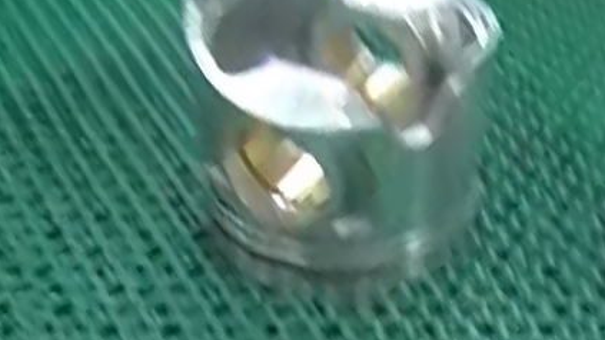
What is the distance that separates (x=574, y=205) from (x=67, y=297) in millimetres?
212

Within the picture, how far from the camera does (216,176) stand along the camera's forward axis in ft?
1.32

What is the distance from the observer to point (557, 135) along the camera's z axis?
48.1cm

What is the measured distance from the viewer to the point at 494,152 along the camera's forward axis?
18.46 inches

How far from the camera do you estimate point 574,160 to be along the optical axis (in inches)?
18.40

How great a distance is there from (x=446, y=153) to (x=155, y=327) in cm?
12.7

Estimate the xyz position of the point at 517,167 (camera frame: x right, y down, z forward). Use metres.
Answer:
(0.096, -0.001, 0.464)

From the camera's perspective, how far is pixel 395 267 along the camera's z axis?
410mm

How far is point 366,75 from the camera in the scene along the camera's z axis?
1.437 feet

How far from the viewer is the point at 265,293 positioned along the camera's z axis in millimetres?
410

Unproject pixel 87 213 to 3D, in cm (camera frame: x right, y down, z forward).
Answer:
(-8.9, 1.9, 44.9)

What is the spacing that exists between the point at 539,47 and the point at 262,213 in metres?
0.21

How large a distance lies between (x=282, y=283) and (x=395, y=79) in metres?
0.10

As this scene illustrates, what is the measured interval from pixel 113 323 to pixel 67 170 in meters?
0.10

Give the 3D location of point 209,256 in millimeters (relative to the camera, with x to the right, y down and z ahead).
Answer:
(-37, 35, 428)

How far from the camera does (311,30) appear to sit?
1.416ft

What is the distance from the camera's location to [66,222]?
1.461 ft

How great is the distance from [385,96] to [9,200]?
162 mm
